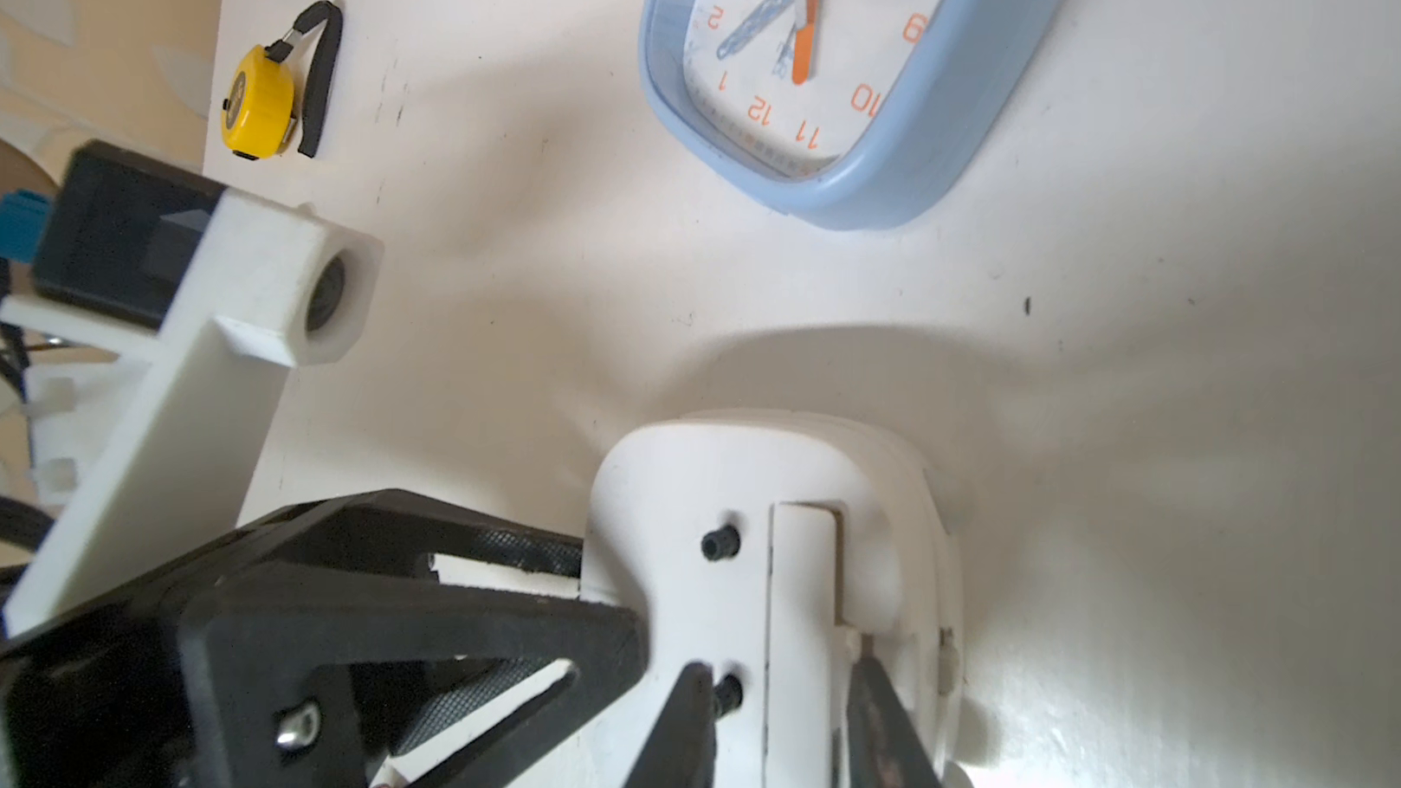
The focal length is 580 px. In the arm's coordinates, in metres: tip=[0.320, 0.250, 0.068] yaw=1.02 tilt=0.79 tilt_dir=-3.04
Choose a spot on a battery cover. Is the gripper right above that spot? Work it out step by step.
Battery cover: at (802, 621)
Going straight down, the gripper lands at: (829, 657)
Error right in the image ≈ -0.006 m
Error up in the image ≈ 0.006 m
Image right, in the arm's axes = (cos(yaw), sin(yaw)) = (cos(1.02), sin(1.02)) = (0.523, 0.852)
Image up, in the arm's axes = (-sin(yaw), cos(yaw)) = (-0.852, 0.523)
Move = error right · image right + error up · image up = -0.006 · (0.523, 0.852) + 0.006 · (-0.852, 0.523) = (-0.008, -0.002) m
New position = tip + move = (0.320, 0.250) + (-0.008, -0.002) = (0.312, 0.248) m
Length of the move = √((-0.008)² + (-0.002)²) = 0.008 m
Lined up (within 0.02 m)? 0.008 < 0.02, so yes
